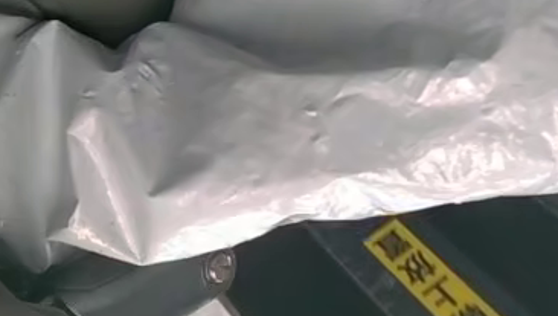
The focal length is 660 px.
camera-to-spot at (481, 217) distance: 12.2 inches
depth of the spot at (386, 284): 11.8 inches
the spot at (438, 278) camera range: 11.7 inches
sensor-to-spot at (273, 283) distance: 12.2 inches
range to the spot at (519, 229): 11.9 inches
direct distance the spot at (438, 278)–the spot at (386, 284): 0.8 inches
